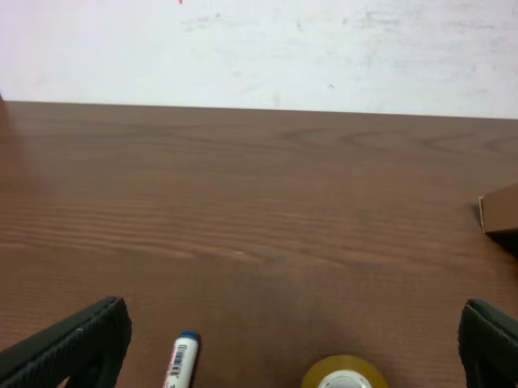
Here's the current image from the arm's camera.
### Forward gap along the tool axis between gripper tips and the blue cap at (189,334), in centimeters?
10.2 cm ahead.

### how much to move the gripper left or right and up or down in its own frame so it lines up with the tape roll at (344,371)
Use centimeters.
You'd move 3.5 cm to the right and 11.9 cm down.

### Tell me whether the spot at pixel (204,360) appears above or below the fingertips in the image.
The spot at pixel (204,360) appears below the fingertips in the image.

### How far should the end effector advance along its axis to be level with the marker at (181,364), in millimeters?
Looks like 79 mm.

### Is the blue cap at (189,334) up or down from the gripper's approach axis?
In gripper coordinates, the vertical direction toward the blue cap at (189,334) is down.

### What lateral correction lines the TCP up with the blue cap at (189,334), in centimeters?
From here, 6.8 cm to the left.

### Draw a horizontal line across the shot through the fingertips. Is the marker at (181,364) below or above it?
The marker at (181,364) appears below the fingertips in the shot.

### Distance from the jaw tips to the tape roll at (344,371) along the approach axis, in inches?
It's 2.9 in.

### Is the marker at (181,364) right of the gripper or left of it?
My answer: left.

